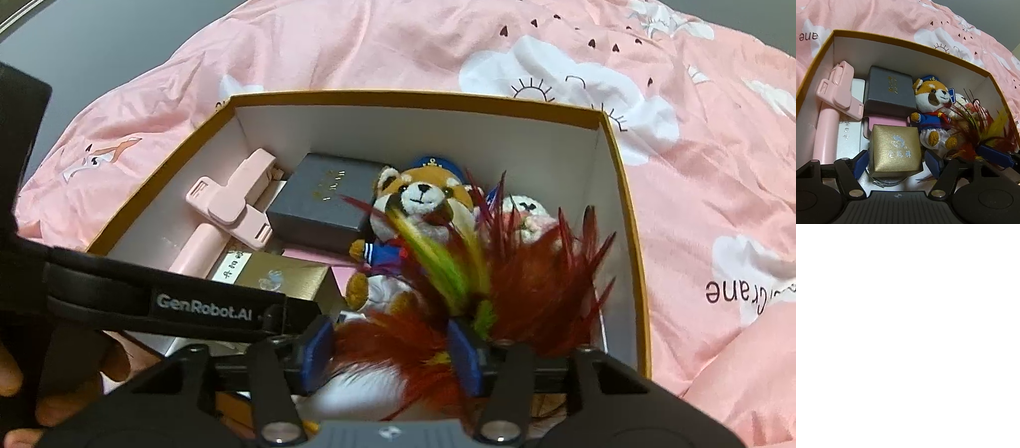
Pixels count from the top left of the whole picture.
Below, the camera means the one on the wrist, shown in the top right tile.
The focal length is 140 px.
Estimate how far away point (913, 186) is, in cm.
18.2
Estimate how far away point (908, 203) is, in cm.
5.2
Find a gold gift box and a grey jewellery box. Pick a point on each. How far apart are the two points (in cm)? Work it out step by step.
Gold gift box: pixel (895, 148), depth ≈ 15.0 cm
Grey jewellery box: pixel (889, 92), depth ≈ 19.8 cm
Difference across the image ≈ 7.1 cm
Depth difference = 19.8 - 15.0 = 4.8 cm
Straight-line distance = √(difference across the image² + depth difference²) = √(7.1² + 4.8²) = 8.6 cm
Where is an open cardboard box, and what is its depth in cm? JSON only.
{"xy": [803, 92], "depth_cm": 10.8}
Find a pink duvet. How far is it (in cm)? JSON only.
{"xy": [878, 15], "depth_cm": 27.6}
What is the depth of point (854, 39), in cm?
16.9
